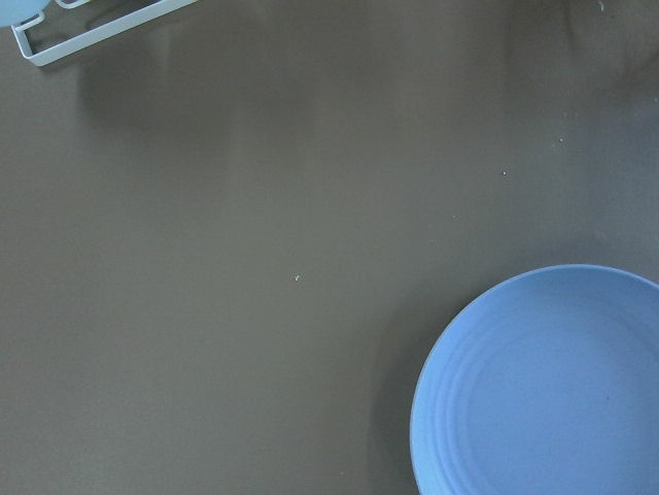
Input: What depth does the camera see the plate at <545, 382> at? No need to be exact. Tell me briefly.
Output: 34 centimetres or so.
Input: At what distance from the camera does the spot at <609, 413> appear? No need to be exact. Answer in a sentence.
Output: The depth is 34 centimetres.
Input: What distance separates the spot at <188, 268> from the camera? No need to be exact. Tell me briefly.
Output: Roughly 35 centimetres.
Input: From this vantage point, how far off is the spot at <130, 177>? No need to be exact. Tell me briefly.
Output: Close to 36 centimetres.
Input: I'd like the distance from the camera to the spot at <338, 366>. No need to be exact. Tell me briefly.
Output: Looks like 35 centimetres.
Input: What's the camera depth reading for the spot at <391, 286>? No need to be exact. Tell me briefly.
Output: Close to 35 centimetres.
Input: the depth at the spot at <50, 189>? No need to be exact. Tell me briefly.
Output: Roughly 36 centimetres from the viewpoint.
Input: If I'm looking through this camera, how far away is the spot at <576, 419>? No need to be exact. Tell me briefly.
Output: About 34 centimetres from the camera.
